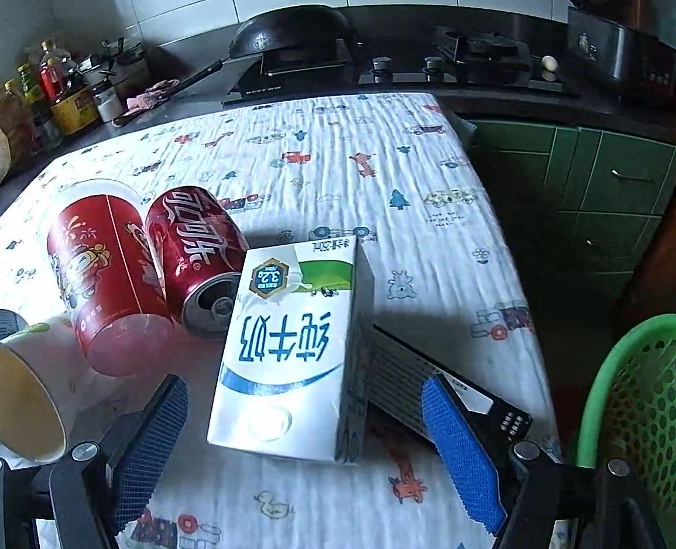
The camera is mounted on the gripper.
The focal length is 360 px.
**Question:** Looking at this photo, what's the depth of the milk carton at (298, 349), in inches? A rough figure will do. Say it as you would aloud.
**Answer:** six inches

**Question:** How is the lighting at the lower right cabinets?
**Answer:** The area around the lower cabinets is dim and shadowy.

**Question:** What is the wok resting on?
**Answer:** The wok is on the stove.

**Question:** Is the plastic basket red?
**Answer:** No, it's green.

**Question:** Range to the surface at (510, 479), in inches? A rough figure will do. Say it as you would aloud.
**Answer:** three inches

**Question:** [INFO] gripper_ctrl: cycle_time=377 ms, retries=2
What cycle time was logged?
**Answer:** The logged cycle time was 377 ms.

